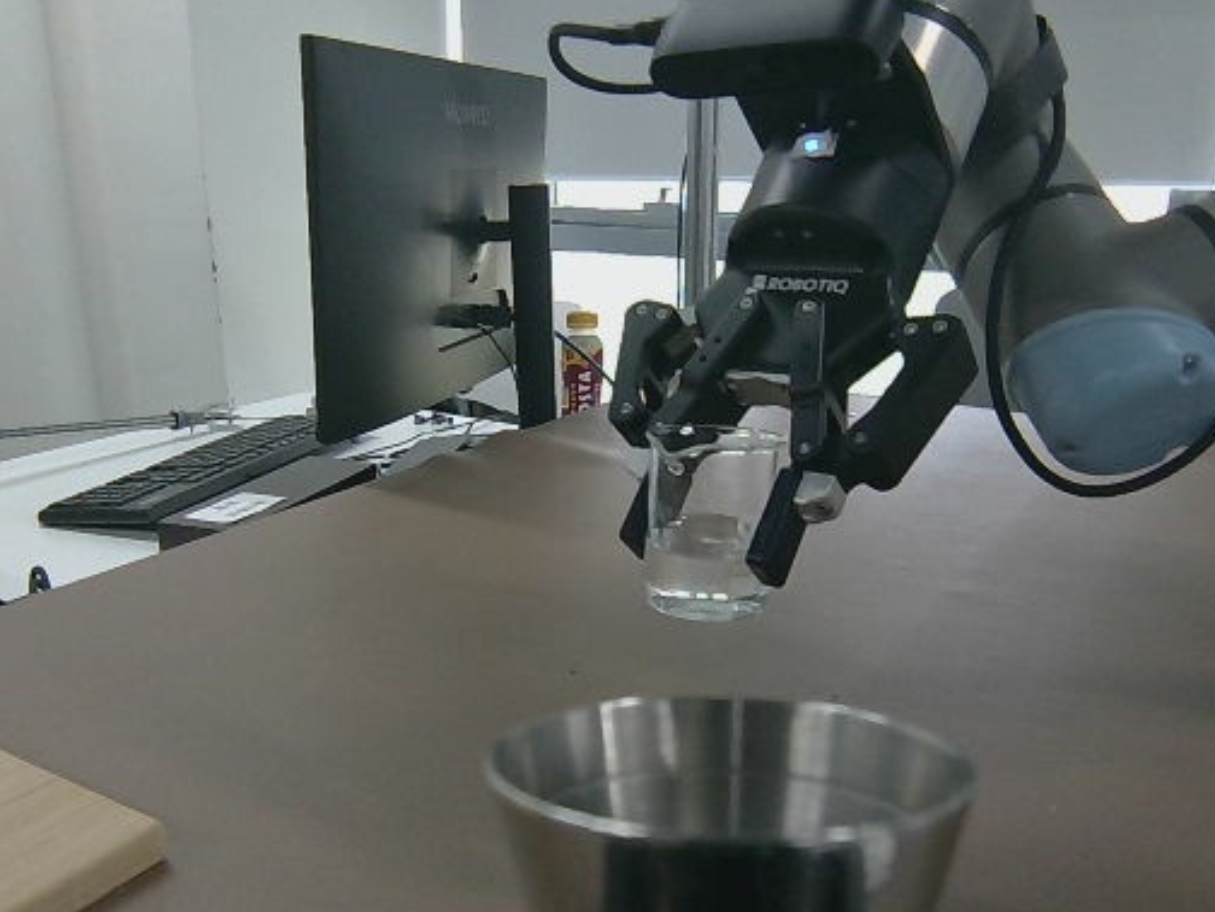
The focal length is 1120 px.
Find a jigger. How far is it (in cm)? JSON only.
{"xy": [734, 862], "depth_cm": 14.3}
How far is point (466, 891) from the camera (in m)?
0.423
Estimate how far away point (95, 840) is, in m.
0.424
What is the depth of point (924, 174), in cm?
39.7
